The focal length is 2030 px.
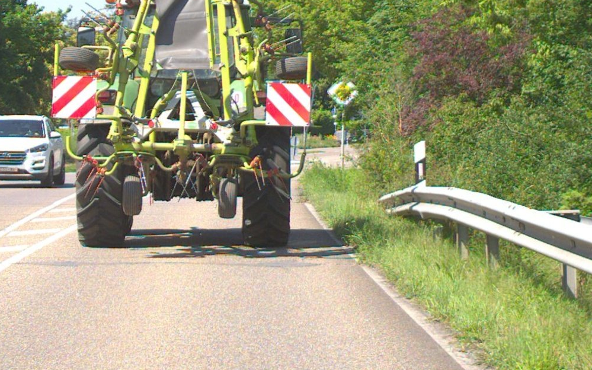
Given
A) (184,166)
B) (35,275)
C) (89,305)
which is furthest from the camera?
(184,166)

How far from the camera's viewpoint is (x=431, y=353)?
1225 cm

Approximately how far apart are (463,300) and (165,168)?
5.84 meters

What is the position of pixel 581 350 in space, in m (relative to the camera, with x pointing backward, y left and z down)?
(-10.97, -1.52, 0.88)

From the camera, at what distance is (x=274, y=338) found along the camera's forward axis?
13.0 meters

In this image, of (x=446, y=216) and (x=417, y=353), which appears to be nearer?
(x=417, y=353)

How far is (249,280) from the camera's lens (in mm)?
17608

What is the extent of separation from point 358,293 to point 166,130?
391 centimetres

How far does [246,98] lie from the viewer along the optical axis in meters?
20.0

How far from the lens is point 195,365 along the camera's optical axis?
37.9 ft

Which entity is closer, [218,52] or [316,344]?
[316,344]

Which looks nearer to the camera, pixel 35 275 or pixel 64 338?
pixel 64 338

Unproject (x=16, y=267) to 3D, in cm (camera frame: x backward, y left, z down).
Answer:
(-1882, 260, 77)

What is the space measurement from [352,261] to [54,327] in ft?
22.7

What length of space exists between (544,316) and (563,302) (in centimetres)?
38

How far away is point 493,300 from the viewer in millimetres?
14209

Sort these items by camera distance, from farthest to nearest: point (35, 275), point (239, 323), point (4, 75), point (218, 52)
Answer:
point (4, 75) > point (218, 52) > point (35, 275) > point (239, 323)

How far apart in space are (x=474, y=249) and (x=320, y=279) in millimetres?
1572

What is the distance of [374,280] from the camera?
706 inches

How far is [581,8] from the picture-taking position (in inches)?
848

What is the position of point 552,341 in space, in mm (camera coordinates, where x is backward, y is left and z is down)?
(-11380, -1416, 857)

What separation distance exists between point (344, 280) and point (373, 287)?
75 cm

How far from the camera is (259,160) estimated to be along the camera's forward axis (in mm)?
19759
